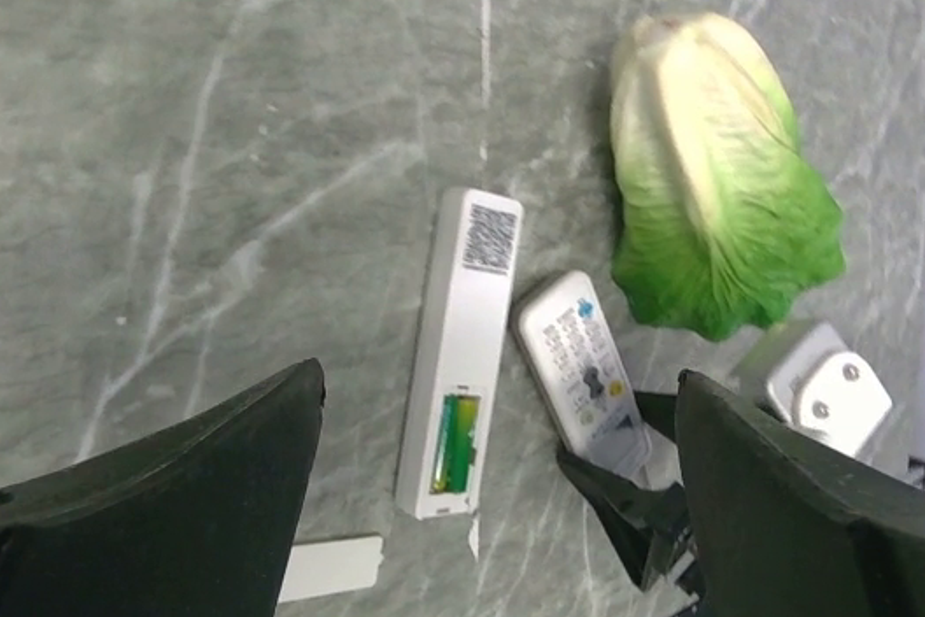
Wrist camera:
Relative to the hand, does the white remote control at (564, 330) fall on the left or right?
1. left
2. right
2
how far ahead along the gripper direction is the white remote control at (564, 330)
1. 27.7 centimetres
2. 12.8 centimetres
2
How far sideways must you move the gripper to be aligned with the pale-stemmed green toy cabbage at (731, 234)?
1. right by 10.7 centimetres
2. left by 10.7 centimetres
1
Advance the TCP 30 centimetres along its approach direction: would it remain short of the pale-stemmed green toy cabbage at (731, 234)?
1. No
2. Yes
1
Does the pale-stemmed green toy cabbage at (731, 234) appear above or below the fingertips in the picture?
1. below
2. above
2
